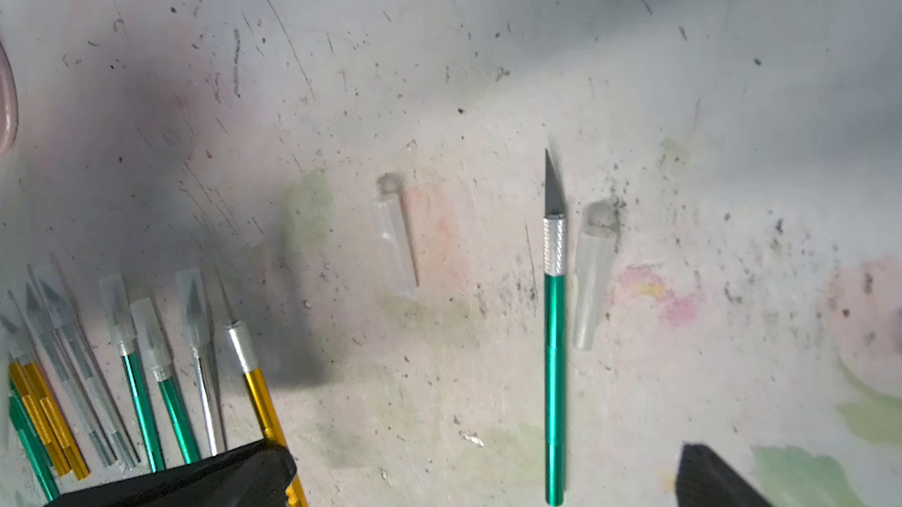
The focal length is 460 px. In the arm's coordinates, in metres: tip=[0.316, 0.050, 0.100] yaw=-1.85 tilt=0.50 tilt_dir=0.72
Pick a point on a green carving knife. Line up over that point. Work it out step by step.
Green carving knife: at (553, 349)
Spot straight below the gripper: (569, 306)
Gap right in the picture ~ -0.005 m
Gap up in the picture ~ -0.018 m
Picture right, in the arm's axes = (cos(yaw), sin(yaw)) = (cos(-1.85), sin(-1.85)) = (-0.276, -0.961)
Picture up, in the arm's axes = (-sin(yaw), cos(yaw)) = (0.961, -0.276)
Move = gap right * picture right + gap up * picture up = -0.005 * (-0.276, -0.961) + (-0.018) * (0.961, -0.276) = (-0.016, 0.010) m
New position = tip + move = (0.316, 0.050) + (-0.016, 0.010) = (0.300, 0.060) m
Distance to move = sqrt((-0.016)**2 + 0.010**2) = 0.019 m
Already lined up (within 0.02 m)? 0.019 < 0.02, so yes
